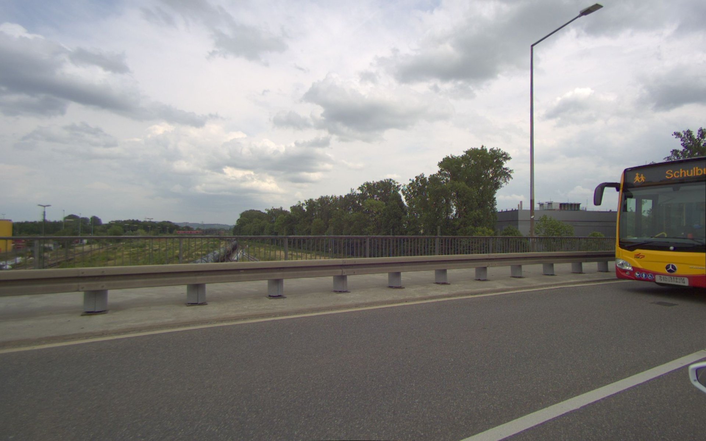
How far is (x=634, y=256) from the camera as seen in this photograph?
9.10 metres

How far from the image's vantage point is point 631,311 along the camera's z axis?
6151 mm

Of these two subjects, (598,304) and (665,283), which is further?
(665,283)

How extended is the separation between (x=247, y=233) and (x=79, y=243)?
333cm

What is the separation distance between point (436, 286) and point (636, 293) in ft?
14.2

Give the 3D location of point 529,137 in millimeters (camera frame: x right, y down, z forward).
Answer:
(6955, -3278, 14502)

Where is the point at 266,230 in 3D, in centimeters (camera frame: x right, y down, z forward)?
(-229, 18, 922)

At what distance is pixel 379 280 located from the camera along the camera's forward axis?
7.86m

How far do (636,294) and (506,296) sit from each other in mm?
2957

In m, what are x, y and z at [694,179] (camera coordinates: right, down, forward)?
(7.54, -0.93, 8.06)

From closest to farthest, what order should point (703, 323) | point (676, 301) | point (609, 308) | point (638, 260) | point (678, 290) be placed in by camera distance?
point (703, 323) → point (609, 308) → point (676, 301) → point (678, 290) → point (638, 260)

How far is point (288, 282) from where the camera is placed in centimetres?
747

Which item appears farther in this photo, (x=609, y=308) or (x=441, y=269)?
(x=441, y=269)

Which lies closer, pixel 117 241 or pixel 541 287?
pixel 117 241

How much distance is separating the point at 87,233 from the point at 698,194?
13.1 meters

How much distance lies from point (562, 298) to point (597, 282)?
2.83 metres

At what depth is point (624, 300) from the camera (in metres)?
7.07

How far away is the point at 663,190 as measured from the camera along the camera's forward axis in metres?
8.66

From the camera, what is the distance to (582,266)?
38.5 ft

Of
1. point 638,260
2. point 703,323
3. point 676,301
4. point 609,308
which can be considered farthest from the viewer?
point 638,260

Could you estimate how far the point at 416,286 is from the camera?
755cm

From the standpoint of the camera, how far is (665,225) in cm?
992

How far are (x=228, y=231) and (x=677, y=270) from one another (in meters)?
10.3
